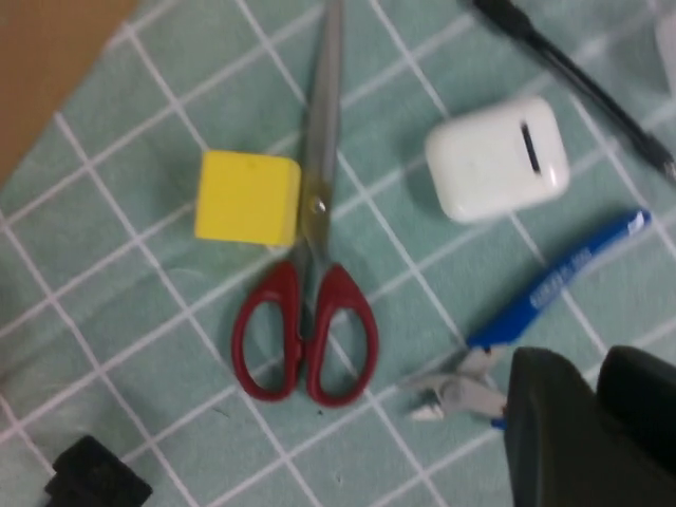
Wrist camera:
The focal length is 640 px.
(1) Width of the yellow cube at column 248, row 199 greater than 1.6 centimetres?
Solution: yes
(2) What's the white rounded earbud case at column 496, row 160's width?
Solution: about 5.1 centimetres
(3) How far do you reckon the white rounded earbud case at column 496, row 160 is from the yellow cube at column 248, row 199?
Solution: about 9.9 centimetres
